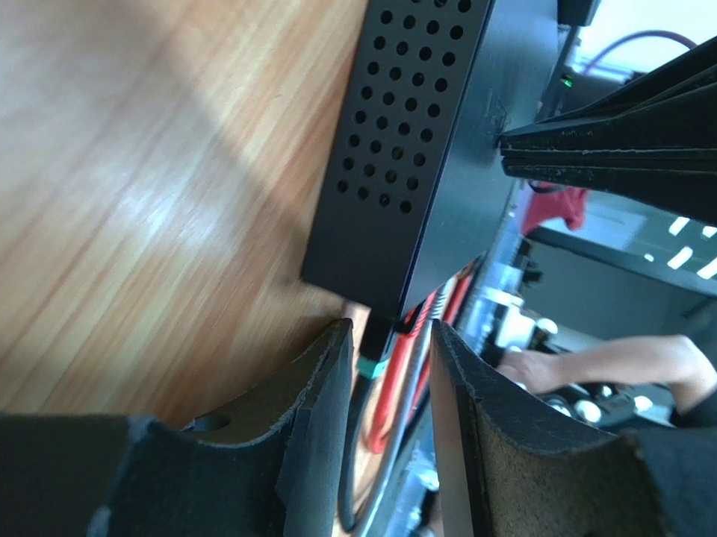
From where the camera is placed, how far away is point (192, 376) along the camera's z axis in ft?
0.28

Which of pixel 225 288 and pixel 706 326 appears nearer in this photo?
pixel 225 288

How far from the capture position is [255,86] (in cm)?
7.5

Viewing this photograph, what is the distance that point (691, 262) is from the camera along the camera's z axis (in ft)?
13.38

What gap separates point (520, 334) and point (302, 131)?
1115mm

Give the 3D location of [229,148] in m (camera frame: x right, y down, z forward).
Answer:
(-0.019, -0.018, 0.075)

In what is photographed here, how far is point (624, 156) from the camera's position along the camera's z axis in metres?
0.12

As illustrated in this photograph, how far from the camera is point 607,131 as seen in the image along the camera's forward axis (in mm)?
125

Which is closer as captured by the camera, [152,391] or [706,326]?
[152,391]

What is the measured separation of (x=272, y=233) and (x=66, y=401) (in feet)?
0.15

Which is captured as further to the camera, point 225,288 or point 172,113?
point 225,288

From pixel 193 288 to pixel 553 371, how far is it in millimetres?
1018

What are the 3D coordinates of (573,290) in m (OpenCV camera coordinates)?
(2.089, 0.214, 4.552)

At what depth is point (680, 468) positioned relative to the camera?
0.097 feet

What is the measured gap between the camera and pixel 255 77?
7.4 centimetres

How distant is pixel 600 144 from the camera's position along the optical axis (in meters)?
0.13

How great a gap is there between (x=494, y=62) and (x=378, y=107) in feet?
0.10
